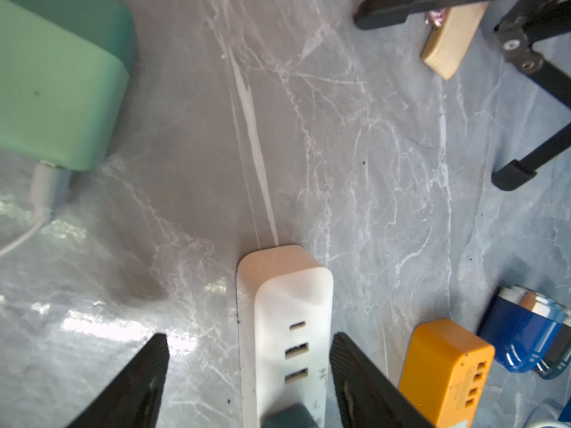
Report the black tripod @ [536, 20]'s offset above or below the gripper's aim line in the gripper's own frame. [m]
0.114 m up.

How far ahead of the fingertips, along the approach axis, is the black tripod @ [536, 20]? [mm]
About 88 mm.

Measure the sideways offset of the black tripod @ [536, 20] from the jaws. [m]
0.146 m to the right.

